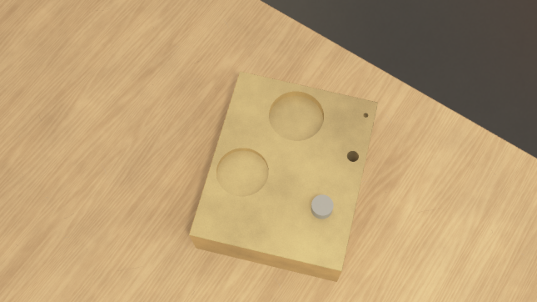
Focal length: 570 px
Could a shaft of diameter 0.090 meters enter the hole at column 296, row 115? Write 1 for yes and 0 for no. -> 0
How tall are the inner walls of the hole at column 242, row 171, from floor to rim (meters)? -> roughly 0.006 meters
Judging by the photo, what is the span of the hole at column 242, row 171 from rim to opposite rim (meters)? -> roughly 0.049 meters
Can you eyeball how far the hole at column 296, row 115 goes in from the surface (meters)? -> roughly 0.009 meters
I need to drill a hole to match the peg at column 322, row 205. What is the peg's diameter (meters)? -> roughly 0.020 meters
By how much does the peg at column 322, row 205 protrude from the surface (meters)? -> roughly 0.011 meters
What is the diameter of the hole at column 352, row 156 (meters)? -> roughly 0.011 meters
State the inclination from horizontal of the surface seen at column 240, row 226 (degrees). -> roughly 0°
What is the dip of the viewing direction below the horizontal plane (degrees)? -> roughly 66°
